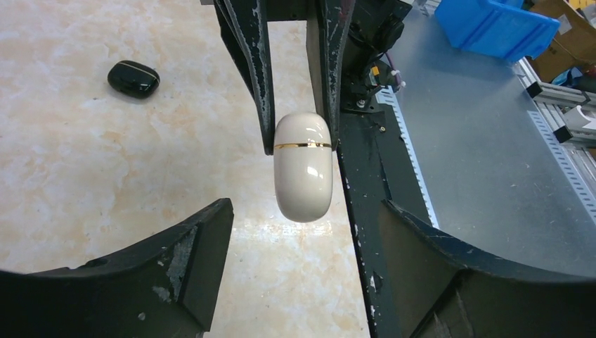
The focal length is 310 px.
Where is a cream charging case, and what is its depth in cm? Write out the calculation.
Pixel: (303, 165)
Opposite edges: (301, 113), (305, 222)
Span in pixels = √((305 - 301)² + (222 - 113)²) = 109 px
True span ≈ 4.1 cm
Distance = focal length · true span / span in pixels = 310 · 4.1 / 109 = 11.7 cm
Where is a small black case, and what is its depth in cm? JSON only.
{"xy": [133, 79], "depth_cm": 35.9}
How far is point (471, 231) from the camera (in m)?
0.427
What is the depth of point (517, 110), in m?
0.636
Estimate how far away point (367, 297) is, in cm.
33.7
